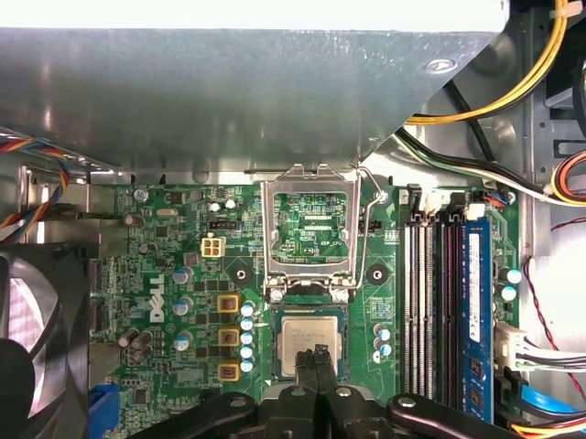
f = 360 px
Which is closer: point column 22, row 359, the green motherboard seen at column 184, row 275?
point column 22, row 359
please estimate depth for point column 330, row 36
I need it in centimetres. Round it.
about 6 centimetres
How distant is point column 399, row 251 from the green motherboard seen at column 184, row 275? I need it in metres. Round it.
about 0.12 metres
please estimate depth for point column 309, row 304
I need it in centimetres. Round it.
about 20 centimetres
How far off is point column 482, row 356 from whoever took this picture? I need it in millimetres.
about 174 millimetres
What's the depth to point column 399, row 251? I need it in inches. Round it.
about 8 inches
